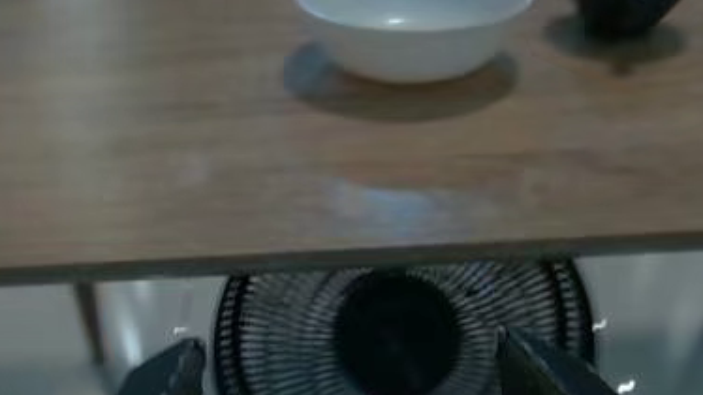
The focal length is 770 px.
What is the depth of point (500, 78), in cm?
52.5
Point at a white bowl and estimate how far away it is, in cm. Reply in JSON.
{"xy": [403, 14], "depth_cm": 55.1}
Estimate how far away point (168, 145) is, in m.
0.48
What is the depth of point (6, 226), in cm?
42.6
